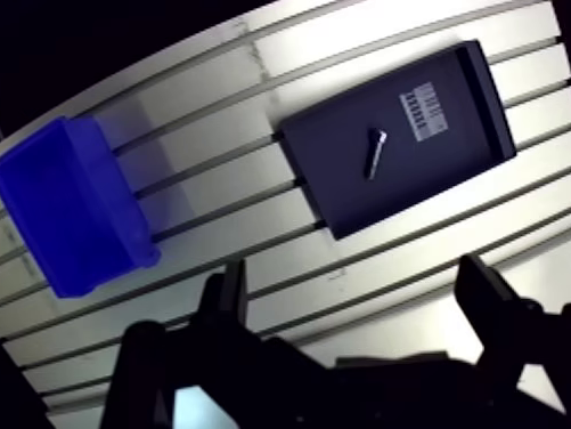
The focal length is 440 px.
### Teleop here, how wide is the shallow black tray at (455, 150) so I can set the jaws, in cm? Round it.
About 13 centimetres, judging by the image.

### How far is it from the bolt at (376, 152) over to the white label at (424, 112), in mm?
~65 millimetres

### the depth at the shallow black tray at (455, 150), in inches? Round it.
16 inches from the camera.

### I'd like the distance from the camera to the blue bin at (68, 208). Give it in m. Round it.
0.44 metres from the camera.

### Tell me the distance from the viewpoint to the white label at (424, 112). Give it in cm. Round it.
Maybe 41 centimetres.

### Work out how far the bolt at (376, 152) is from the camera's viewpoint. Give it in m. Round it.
I'd say 0.41 metres.

